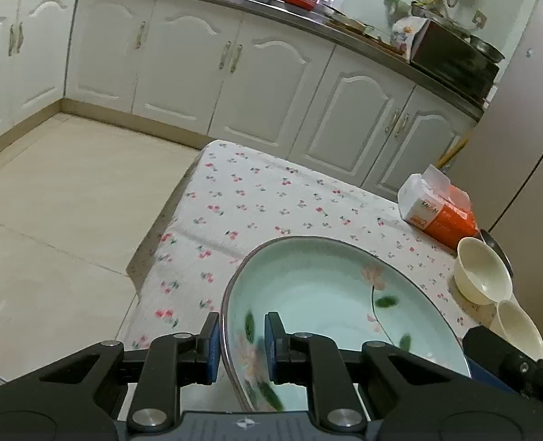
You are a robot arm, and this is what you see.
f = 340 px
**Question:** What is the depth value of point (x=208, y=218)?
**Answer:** 30 cm.

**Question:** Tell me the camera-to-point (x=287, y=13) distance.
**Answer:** 103 cm.

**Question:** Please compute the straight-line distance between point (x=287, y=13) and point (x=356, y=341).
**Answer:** 118 cm.

